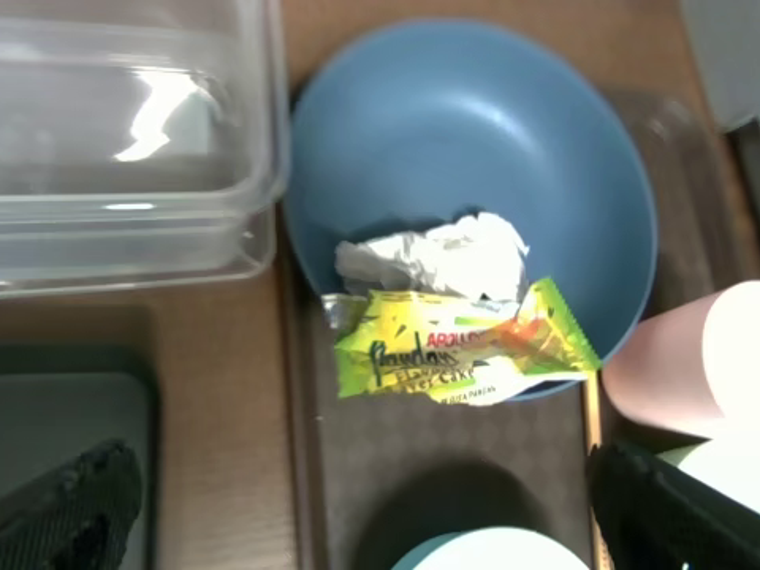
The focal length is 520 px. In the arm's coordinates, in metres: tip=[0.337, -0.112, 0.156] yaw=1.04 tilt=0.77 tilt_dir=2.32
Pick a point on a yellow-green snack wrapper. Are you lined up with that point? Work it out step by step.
Yellow-green snack wrapper: pixel (466, 350)
Spot straight below the gripper: (267, 442)
Offset right in the image ≈ 0.080 m
Offset up in the image ≈ 0.041 m
Image right, in the arm's axes = (cos(yaw), sin(yaw)) = (cos(1.04), sin(1.04)) = (0.506, 0.862)
Image up, in the arm's axes = (-sin(yaw), cos(yaw)) = (-0.862, 0.506)
Move = offset right × image right + offset up × image up = 0.080 × (0.506, 0.862) + 0.041 × (-0.862, 0.506) = (0.005, 0.090) m
Target = tip + move = (0.337, -0.112) + (0.005, 0.090) = (0.342, -0.022) m
Distance to move = √(0.005² + 0.090²) = 0.090 m
Lined up (within 0.02 m)? 0.090 ≥ 0.02, so no
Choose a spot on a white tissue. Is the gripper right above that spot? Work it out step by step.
White tissue: pixel (459, 260)
Spot straight below the gripper: (267, 442)
Offset right in the image ≈ 0.085 m
Offset up in the image ≈ 0.088 m
Image right, in the arm's axes = (cos(yaw), sin(yaw)) = (cos(1.04), sin(1.04)) = (0.506, 0.862)
Image up, in the arm's axes = (-sin(yaw), cos(yaw)) = (-0.862, 0.506)
Move = offset right × image right + offset up × image up = 0.085 × (0.506, 0.862) + 0.088 × (-0.862, 0.506) = (-0.033, 0.118) m
Target = tip + move = (0.337, -0.112) + (-0.033, 0.118) = (0.304, 0.006) m
Distance to move = √((-0.033)² + 0.118²) = 0.123 m
Lined up (within 0.02 m)? 0.123 ≥ 0.02, so no
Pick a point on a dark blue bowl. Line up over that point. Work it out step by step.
Dark blue bowl: pixel (452, 125)
Spot straight below the gripper: (267, 442)
Offset right in the image ≈ 0.096 m
Offset up in the image ≈ 0.183 m
Image right, in the arm's axes = (cos(yaw), sin(yaw)) = (cos(1.04), sin(1.04)) = (0.506, 0.862)
Image up, in the arm's axes = (-sin(yaw), cos(yaw)) = (-0.862, 0.506)
Move = offset right × image right + offset up × image up = 0.096 × (0.506, 0.862) + 0.183 × (-0.862, 0.506) = (-0.109, 0.175) m
Target = tip + move = (0.337, -0.112) + (-0.109, 0.175) = (0.228, 0.063) m
Distance to move = √((-0.109)² + 0.175²) = 0.206 m
Already lined up (within 0.02 m)? 0.206 ≥ 0.02, so no
